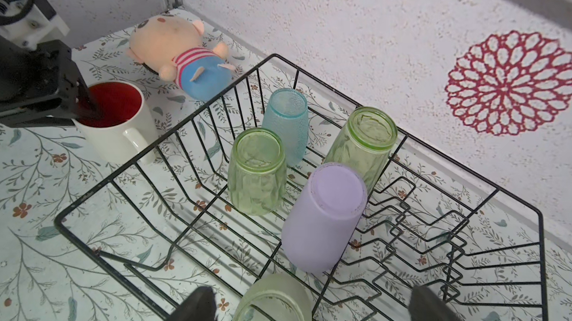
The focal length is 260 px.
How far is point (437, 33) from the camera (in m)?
0.418
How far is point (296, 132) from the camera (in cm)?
35.3
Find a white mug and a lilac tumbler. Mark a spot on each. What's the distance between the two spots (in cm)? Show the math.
White mug: pixel (115, 130), depth ≈ 32.1 cm
Lilac tumbler: pixel (322, 217), depth ≈ 23.7 cm
Difference across the image ≈ 26.8 cm
Depth difference = 32.1 − 23.7 = 8.4 cm
Distance = √(difference across the image² + depth difference²) = √(26.8² + 8.4²) = 28.1 cm
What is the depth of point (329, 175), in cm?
25.7
